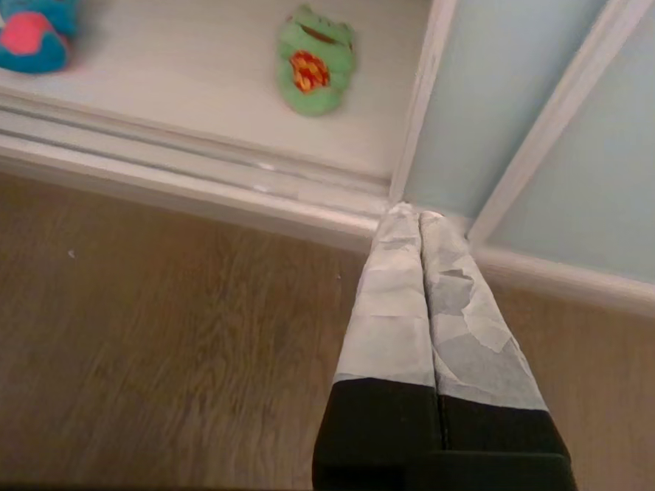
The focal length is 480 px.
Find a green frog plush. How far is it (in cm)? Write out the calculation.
Position in the image: (315, 40)
Endpoints: (314, 115), (317, 14)
Span in the image = √((317 - 314)² + (115 - 14)²) = 101 px
Actual span ≈ 16.4 cm
Distance from the camera = focal length × actual span / span in the image = 480 × 16.4 / 101 = 77.9 cm
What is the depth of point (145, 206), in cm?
77.3
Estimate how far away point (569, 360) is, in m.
0.745
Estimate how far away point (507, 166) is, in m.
0.599
